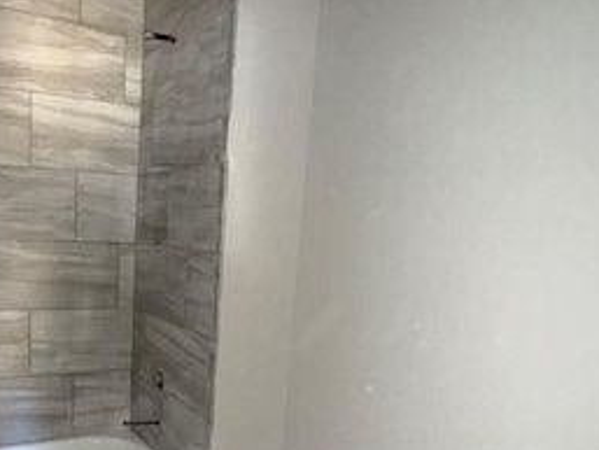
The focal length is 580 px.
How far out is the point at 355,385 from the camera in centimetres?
183

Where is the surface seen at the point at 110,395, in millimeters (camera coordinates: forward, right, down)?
(2502, -877, 790)

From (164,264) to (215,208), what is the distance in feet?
1.47

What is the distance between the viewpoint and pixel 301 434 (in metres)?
2.01

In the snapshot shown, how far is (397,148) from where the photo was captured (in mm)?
1794

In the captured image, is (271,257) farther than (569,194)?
Yes

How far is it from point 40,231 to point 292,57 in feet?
3.93

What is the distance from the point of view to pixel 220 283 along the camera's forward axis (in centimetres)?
197

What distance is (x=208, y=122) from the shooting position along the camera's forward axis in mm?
2087

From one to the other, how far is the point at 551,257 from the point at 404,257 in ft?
1.29

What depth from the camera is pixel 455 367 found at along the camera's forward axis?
1575 millimetres

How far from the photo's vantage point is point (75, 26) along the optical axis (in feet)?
7.88

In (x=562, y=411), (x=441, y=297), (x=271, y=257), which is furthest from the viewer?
(x=271, y=257)

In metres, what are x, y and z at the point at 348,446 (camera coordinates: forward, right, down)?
(1.83, 0.15, 0.71)

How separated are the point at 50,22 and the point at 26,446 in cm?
177

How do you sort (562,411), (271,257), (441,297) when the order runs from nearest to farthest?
(562,411)
(441,297)
(271,257)

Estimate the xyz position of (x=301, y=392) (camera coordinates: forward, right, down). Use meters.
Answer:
(2.03, 0.00, 0.60)

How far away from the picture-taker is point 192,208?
2145 mm

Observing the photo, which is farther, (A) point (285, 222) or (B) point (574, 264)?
(A) point (285, 222)

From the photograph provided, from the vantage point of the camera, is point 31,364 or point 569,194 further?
point 31,364

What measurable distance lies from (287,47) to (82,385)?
1.61m

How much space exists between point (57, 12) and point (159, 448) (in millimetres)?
1825

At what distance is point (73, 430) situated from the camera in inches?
94.2
